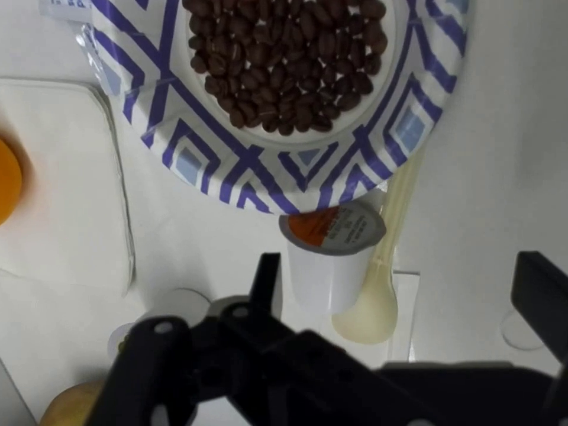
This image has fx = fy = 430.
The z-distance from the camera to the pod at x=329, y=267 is 187 millimetres.
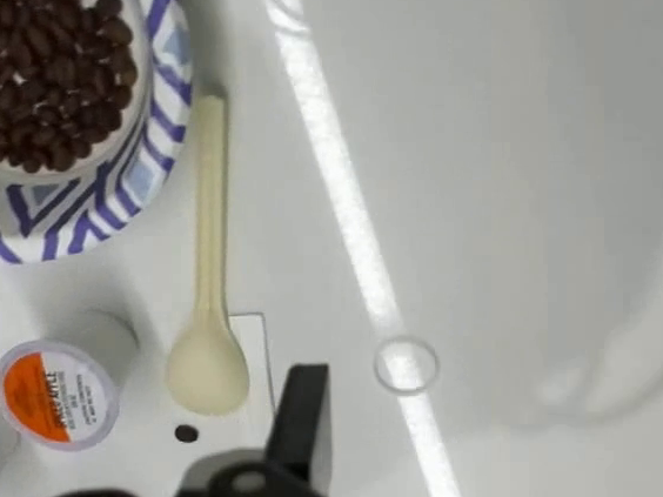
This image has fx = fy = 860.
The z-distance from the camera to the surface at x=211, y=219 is 356 millimetres.
